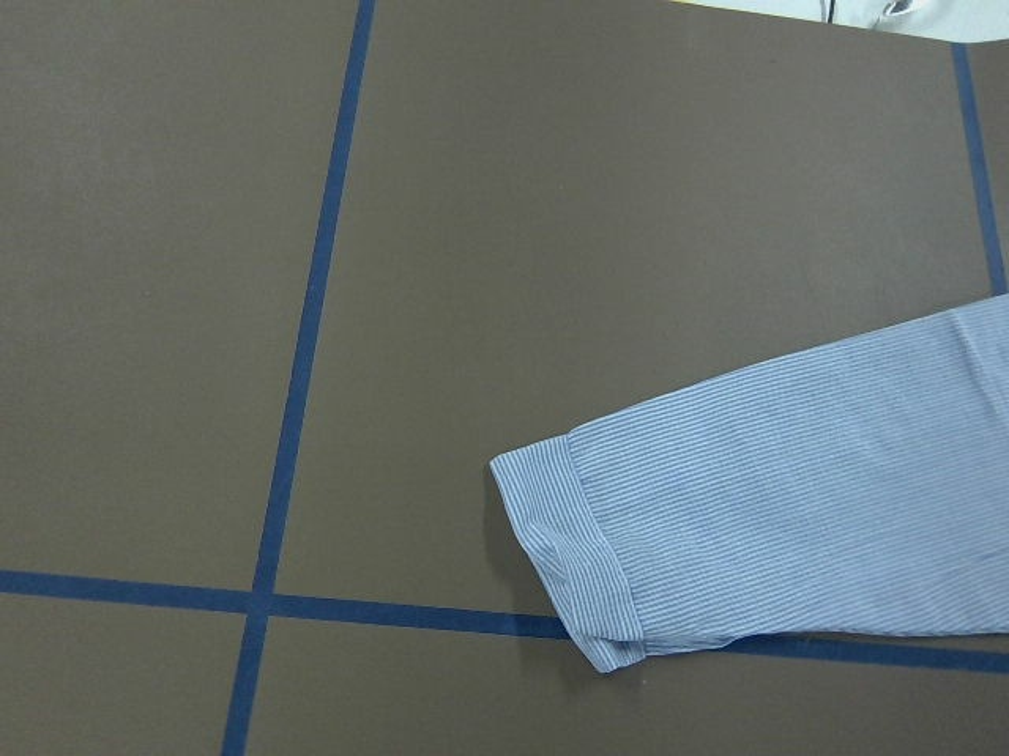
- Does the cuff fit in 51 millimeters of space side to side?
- yes
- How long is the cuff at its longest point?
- 113 millimeters
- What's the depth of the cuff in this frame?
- 352 millimeters
